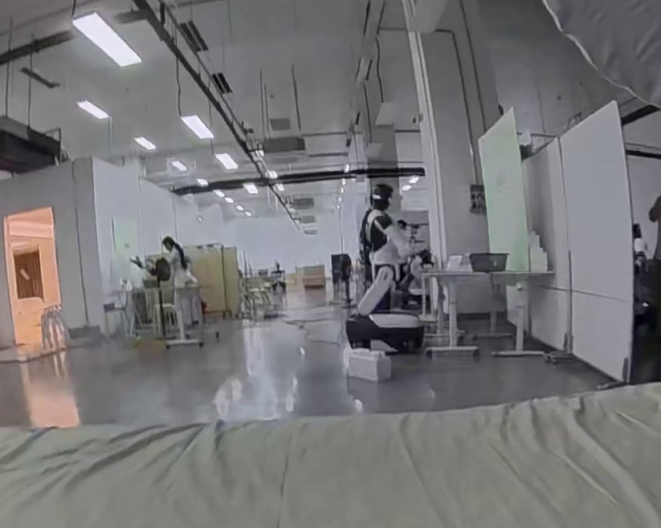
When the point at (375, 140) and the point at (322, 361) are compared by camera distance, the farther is the point at (375, 140).
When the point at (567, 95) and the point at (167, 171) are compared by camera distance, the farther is the point at (167, 171).
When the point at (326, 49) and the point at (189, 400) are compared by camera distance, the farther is the point at (326, 49).
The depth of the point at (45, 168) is 6.6m.
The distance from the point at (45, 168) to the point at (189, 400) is 5.8m.
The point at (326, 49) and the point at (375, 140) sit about 1.7m from each other.
